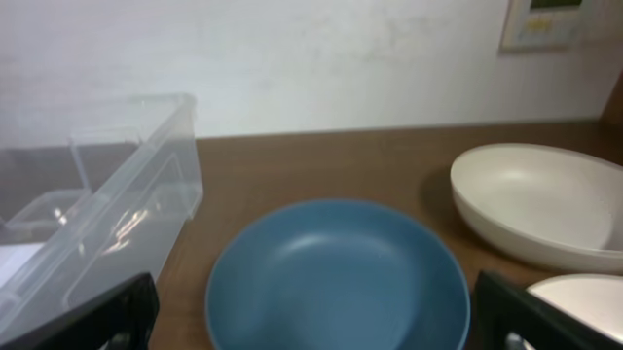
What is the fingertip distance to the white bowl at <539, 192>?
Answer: around 0.427 m
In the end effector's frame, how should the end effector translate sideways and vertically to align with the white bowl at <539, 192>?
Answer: right: 0.295 m; down: 0.118 m
